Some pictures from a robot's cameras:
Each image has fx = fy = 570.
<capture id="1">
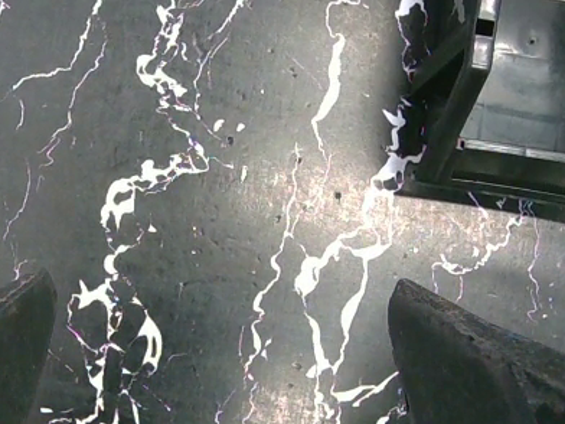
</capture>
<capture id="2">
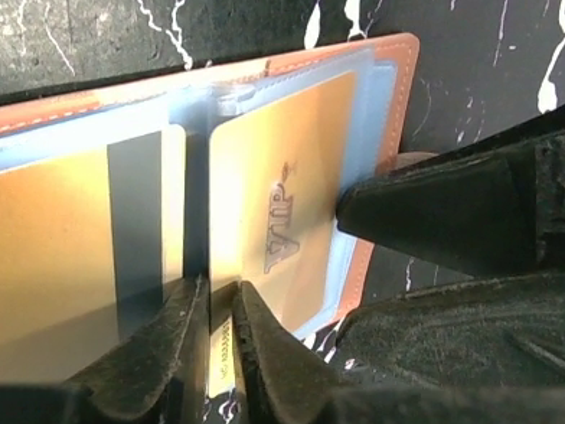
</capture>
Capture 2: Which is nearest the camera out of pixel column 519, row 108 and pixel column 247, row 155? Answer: pixel column 247, row 155
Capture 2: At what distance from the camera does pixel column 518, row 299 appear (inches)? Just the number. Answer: 5
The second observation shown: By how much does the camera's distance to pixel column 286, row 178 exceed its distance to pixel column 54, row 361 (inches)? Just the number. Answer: 1
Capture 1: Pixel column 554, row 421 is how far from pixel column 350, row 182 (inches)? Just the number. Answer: 9
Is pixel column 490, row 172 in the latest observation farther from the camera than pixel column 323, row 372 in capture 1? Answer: No.
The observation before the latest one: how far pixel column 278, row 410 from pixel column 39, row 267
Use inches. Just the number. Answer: 6
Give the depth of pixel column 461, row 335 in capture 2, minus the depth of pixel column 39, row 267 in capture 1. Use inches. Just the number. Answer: -6
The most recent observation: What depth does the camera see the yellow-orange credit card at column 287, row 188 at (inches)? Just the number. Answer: 6
